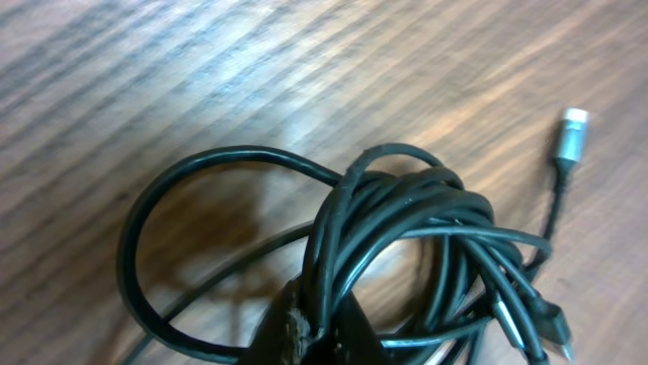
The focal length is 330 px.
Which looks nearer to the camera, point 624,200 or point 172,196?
point 172,196

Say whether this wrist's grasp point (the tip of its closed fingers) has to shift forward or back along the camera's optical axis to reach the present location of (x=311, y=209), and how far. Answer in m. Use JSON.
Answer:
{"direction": "forward", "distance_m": 0.032}

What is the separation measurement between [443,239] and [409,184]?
0.135ft

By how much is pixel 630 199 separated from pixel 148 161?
253 mm

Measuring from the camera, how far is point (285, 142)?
0.400 feet

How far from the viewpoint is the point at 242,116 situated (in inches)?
4.57

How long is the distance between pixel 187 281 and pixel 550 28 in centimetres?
19.8

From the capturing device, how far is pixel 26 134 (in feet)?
0.32

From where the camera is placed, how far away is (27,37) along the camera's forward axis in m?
0.09

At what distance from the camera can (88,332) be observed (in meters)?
0.11

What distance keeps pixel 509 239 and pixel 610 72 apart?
0.13 meters

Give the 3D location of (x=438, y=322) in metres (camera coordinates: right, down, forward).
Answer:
(0.047, 0.057, 0.134)

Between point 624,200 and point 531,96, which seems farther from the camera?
point 624,200

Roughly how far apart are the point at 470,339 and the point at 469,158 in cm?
8.3

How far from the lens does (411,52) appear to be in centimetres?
13.6

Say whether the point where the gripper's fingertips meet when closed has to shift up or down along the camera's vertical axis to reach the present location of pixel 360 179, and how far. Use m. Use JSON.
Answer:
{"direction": "up", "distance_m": 0.035}

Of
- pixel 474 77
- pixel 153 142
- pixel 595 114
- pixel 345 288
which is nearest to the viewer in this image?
pixel 345 288

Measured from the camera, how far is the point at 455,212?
11.2cm

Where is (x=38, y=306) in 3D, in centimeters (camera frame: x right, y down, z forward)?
(-8.9, 3.8, 10.1)

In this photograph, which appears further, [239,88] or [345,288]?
[239,88]

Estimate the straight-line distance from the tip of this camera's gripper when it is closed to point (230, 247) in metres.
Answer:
0.04

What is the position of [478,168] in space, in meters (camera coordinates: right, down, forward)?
(0.072, -0.007, 0.153)

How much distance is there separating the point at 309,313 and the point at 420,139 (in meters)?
0.09

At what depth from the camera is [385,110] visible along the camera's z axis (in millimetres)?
134

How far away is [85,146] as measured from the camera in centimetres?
10.2

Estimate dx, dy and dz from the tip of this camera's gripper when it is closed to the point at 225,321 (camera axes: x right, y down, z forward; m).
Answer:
(-0.036, 0.017, 0.025)

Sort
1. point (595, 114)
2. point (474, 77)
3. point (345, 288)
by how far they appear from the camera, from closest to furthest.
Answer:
point (345, 288) → point (474, 77) → point (595, 114)
